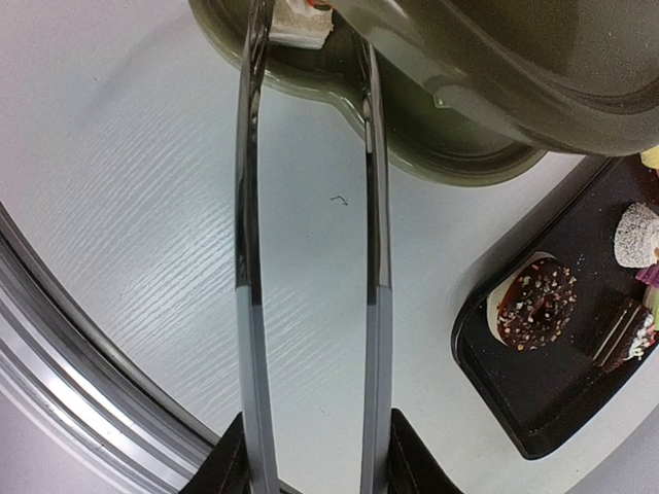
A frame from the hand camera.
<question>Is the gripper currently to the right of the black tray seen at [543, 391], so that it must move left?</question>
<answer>no</answer>
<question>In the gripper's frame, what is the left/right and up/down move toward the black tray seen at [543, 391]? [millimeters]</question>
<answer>right by 204 millimeters, down by 147 millimeters</answer>
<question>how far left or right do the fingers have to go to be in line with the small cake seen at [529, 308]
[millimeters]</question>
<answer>right by 130 millimeters</answer>
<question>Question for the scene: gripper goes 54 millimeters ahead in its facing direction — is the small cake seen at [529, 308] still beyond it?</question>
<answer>yes</answer>
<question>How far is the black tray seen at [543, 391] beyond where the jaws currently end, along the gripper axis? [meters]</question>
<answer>approximately 0.11 meters</answer>
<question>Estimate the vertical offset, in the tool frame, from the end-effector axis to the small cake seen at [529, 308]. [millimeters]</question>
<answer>down by 30 millimeters</answer>
